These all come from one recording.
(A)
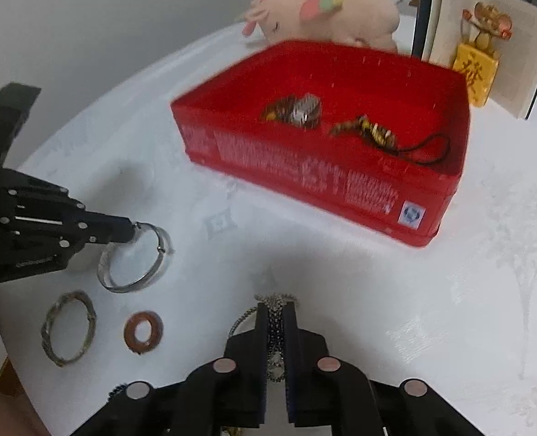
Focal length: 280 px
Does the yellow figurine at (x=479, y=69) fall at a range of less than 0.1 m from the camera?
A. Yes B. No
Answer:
B. No
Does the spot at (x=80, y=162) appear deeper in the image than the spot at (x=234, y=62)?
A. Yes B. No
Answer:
B. No
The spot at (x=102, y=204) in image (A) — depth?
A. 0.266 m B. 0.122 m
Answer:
A. 0.266 m
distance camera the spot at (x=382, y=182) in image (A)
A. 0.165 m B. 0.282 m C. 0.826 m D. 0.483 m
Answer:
A. 0.165 m
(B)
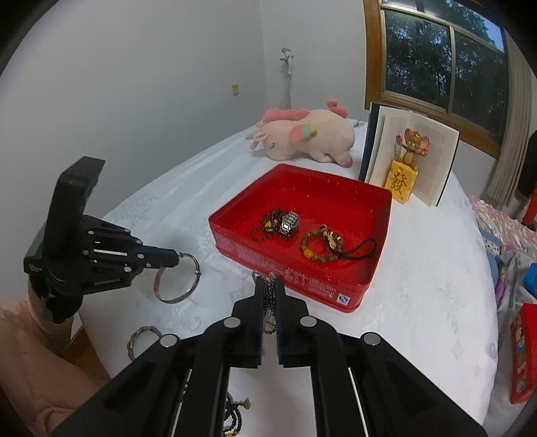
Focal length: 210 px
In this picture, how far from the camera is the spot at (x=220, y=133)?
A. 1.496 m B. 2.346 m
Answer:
A. 1.496 m
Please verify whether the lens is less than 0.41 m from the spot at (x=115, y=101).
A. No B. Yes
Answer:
A. No
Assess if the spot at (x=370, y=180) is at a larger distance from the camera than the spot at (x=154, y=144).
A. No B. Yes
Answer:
A. No
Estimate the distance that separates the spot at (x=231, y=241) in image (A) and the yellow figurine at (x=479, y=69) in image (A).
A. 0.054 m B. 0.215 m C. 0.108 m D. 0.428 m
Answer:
D. 0.428 m
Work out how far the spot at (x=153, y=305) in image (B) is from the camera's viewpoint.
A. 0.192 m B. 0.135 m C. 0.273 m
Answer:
C. 0.273 m
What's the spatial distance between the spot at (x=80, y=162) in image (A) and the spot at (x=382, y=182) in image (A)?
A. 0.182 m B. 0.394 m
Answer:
B. 0.394 m
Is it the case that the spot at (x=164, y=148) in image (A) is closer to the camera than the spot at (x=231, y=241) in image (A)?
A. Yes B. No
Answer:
B. No
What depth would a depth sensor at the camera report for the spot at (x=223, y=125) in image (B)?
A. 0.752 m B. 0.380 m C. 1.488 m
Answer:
C. 1.488 m
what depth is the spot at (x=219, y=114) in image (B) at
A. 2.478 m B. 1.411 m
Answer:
B. 1.411 m
